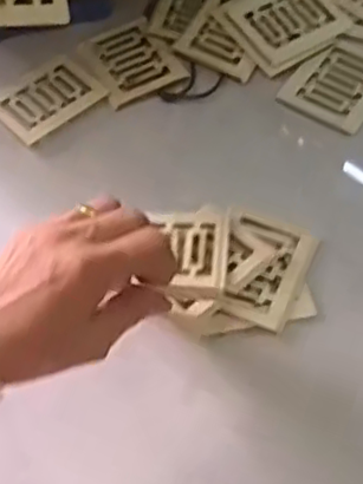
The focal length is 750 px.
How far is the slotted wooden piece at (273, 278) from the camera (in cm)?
50.1
